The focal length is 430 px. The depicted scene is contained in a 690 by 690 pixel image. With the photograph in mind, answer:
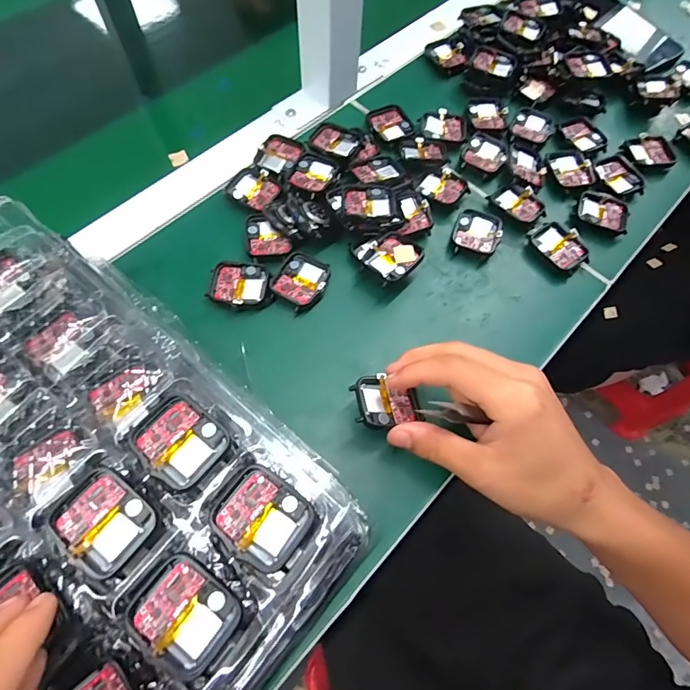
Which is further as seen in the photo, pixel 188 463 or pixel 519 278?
pixel 519 278

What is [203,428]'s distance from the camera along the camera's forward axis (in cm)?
22.2

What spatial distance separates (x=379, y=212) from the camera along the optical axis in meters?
0.341

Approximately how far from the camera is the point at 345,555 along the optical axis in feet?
0.742

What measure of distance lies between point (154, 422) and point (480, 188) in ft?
1.097

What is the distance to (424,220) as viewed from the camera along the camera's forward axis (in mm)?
363

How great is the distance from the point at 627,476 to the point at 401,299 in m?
1.015

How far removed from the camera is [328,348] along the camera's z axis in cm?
32.4

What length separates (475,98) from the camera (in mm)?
432

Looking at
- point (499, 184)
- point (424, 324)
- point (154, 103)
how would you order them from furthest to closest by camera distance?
point (154, 103), point (499, 184), point (424, 324)

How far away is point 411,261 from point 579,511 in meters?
0.199

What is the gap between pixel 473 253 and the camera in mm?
353

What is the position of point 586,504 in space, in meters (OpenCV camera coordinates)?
(0.139, 0.092, 0.249)

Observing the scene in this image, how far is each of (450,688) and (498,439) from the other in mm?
258

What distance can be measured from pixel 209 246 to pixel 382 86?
25.1 centimetres

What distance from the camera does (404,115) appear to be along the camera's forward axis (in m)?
0.411

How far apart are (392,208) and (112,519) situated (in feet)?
0.926

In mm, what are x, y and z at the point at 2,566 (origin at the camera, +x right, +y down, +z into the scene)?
(-157, 102, 198)

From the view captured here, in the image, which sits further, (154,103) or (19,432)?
(154,103)

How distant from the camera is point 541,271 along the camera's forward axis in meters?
0.359

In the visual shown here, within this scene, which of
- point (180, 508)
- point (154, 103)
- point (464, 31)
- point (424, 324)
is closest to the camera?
point (180, 508)

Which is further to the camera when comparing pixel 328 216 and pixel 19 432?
pixel 328 216

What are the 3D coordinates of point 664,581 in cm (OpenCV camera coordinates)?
(19.6, 14.5, 26.5)
